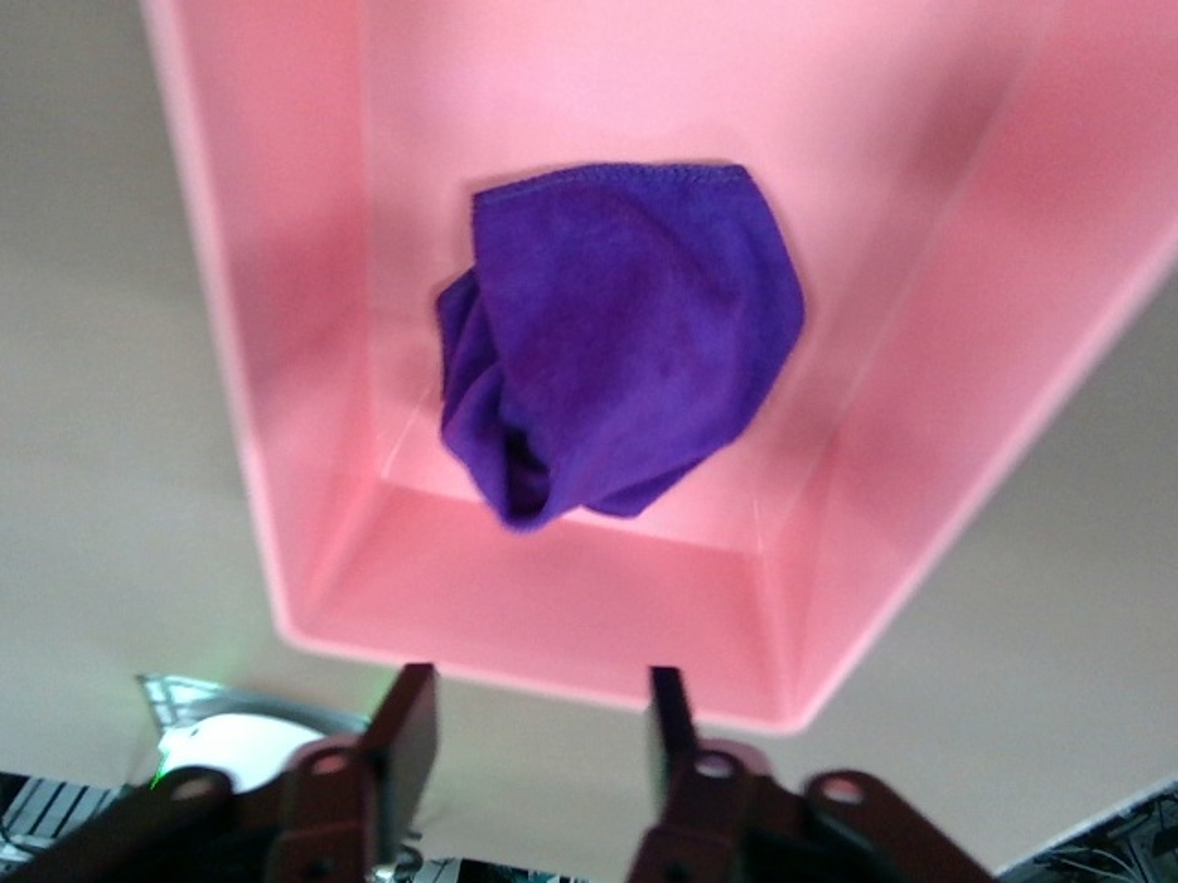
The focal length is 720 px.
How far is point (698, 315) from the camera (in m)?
0.281
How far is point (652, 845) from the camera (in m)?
0.090
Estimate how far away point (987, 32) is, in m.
0.227
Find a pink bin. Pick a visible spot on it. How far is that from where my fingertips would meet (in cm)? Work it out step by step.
Where the fingertips would meet: pixel (546, 703), depth ≈ 16.4 cm
Pink bin: pixel (553, 646), depth ≈ 33.9 cm
Ahead = object depth − fingertip depth = 33.9 − 16.4 = 17.5 cm
Right of the fingertips ≈ -0.8 cm
Down from the fingertips ≈ 3.7 cm
Total distance = √(ahead² + right² + down²) = √(17.5² + (-0.8)² + 3.7²) = 17.9 cm
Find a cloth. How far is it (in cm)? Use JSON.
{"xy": [617, 387], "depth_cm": 27.3}
